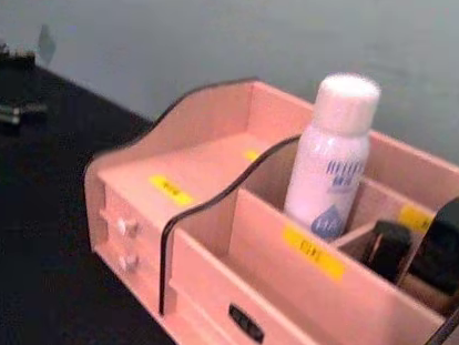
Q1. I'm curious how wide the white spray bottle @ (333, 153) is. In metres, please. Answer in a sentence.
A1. The span of the white spray bottle @ (333, 153) from edge to edge is 0.042 metres.

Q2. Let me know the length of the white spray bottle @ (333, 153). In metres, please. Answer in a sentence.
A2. The true length of the white spray bottle @ (333, 153), not its pixel size, is 0.098 metres.

